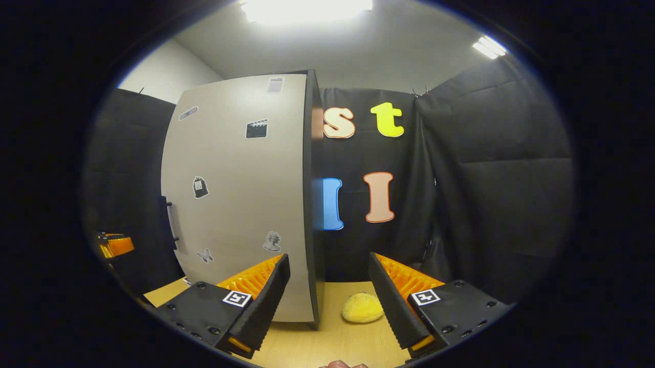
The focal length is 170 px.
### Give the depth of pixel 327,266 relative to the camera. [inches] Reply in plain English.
Pixel 327,266 sits 33.2 in from the camera.

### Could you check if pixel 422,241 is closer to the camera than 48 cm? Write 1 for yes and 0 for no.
0

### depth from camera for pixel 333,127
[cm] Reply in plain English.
The estimated depth of pixel 333,127 from the camera is 86.1 cm.

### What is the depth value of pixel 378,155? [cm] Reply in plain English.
Pixel 378,155 appears at a camera distance of 88.1 cm.

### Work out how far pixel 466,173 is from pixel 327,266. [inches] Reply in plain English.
The distance from pixel 466,173 to pixel 327,266 is 35.4 in.

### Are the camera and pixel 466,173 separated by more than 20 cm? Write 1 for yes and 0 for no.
1

